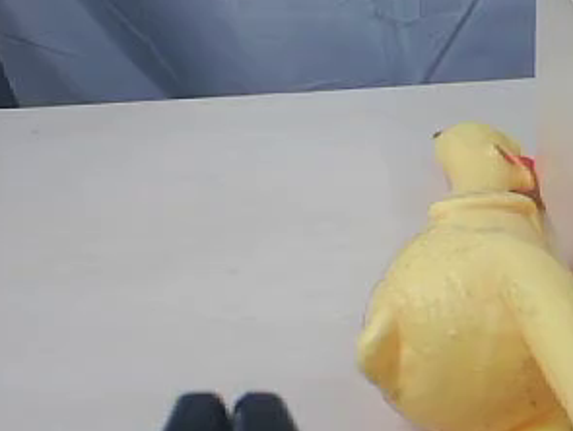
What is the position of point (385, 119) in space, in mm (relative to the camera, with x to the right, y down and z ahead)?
(67, -66, 656)

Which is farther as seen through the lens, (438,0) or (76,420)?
(438,0)

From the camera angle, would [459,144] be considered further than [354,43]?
No

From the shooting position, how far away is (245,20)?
839 mm

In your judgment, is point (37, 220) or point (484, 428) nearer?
point (484, 428)

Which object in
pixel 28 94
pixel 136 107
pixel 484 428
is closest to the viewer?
pixel 484 428

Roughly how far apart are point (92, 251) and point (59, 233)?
1.22 inches

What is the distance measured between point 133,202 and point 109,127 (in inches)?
4.53

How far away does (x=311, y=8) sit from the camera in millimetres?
822

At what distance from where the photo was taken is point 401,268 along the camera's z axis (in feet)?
1.203

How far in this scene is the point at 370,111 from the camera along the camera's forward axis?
0.667 m

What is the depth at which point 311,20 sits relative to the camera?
2.715 feet

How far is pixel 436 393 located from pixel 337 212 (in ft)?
0.697

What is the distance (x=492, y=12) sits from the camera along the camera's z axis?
0.805 m

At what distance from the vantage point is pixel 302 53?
846 millimetres

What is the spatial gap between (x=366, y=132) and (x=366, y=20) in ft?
0.708

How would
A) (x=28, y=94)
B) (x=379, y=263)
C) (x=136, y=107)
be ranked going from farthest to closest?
(x=28, y=94)
(x=136, y=107)
(x=379, y=263)

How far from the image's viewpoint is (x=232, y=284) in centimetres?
49.3

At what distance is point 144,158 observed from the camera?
623mm

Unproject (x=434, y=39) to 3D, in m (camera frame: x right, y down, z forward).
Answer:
(0.125, -0.149, 0.822)

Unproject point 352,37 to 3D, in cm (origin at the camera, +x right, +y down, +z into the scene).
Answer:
(5.7, -15.4, 83.0)

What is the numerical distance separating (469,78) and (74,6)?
1.184 ft

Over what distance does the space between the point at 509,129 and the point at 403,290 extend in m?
0.305
